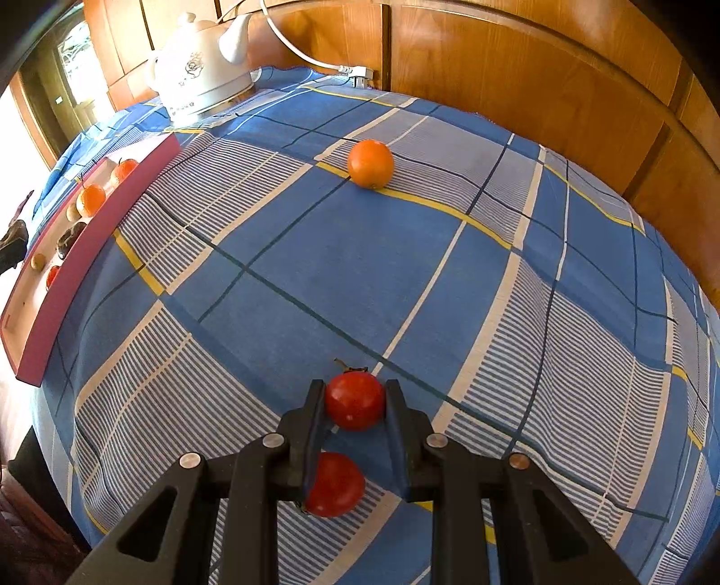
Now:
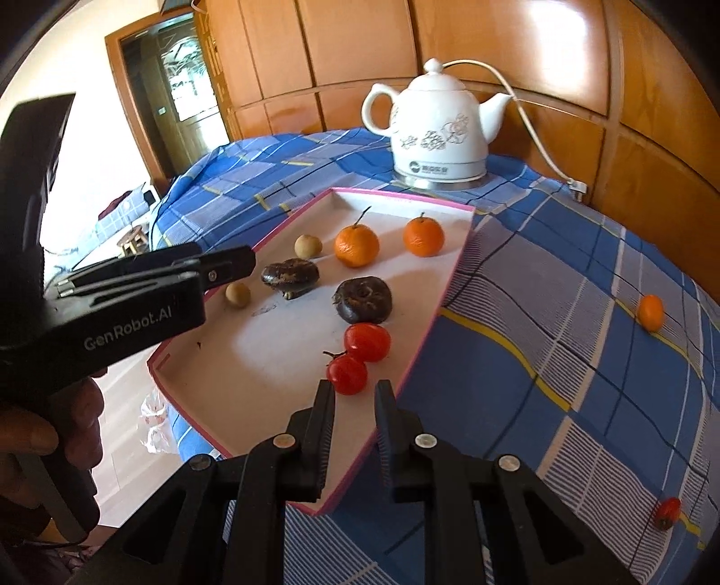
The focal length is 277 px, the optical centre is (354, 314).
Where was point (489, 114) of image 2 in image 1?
[228, 40]
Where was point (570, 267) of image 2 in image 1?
[263, 148]
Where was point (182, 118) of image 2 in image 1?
[79, 101]
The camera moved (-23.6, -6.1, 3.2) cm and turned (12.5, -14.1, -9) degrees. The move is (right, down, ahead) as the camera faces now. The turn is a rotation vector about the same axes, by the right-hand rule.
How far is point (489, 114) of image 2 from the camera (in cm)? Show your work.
In image 1: (228, 40)
Lens distortion: too large to triangulate
Depth by eye: about 27.1 cm
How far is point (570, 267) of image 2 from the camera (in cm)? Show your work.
In image 1: (263, 148)
Lens distortion: too large to triangulate
Depth by eye: about 22.6 cm
